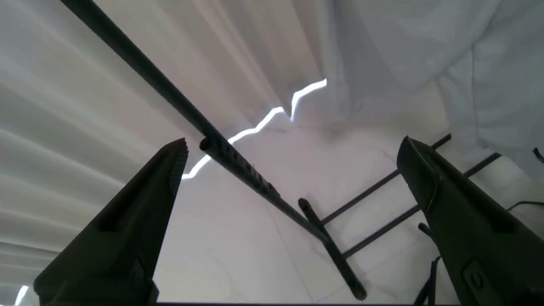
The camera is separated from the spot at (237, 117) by 130cm.
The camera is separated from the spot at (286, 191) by 114cm.
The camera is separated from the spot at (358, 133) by 114cm.
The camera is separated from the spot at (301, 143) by 122cm.
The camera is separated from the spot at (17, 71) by 79cm.
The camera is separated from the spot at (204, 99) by 115cm.
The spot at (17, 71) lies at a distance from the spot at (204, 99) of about 59cm.
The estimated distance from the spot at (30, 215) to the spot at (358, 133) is 140cm.
